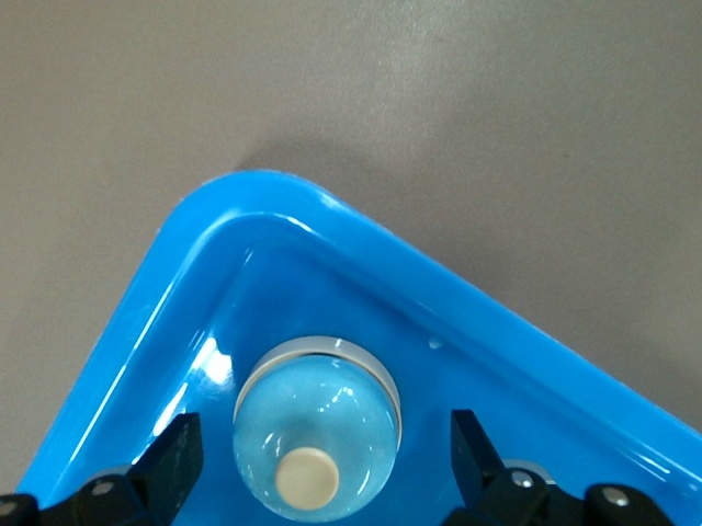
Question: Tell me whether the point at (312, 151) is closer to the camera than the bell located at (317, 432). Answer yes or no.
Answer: No.

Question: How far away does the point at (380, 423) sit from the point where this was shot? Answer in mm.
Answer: Approximately 142 millimeters.

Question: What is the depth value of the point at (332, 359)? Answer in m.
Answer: Approximately 0.148 meters.

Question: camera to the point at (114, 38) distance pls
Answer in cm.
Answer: Approximately 15.1 centimeters.

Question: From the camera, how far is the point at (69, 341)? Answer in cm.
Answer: Approximately 17.2 centimeters.

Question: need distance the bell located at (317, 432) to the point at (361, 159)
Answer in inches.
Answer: Approximately 3.8 inches.

